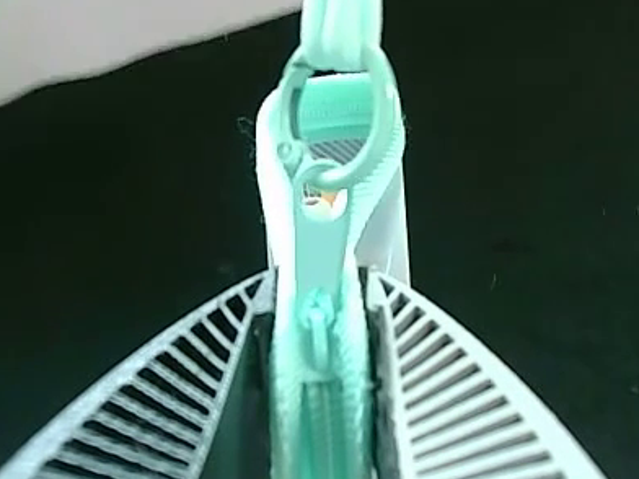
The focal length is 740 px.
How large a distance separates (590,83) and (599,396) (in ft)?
0.511

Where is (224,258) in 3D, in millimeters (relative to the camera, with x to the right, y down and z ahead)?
(-48, 9, 380)

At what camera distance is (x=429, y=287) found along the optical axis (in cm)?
33.4

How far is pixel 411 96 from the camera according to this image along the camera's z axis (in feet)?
1.227

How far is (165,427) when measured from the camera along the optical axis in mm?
98

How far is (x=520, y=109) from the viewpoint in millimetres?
366

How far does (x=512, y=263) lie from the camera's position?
337mm

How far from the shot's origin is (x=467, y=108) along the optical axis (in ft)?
1.212

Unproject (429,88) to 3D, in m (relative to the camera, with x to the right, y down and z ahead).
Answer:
(0.057, -0.077, 0.375)

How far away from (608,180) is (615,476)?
132 millimetres

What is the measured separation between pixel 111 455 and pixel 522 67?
33.2 centimetres

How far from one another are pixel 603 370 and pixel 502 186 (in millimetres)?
94

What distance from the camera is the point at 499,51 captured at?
381mm

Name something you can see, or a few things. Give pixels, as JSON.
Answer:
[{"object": "mint-edged white pouch", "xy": [325, 338]}]

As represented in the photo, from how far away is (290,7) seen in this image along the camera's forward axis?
1.395ft
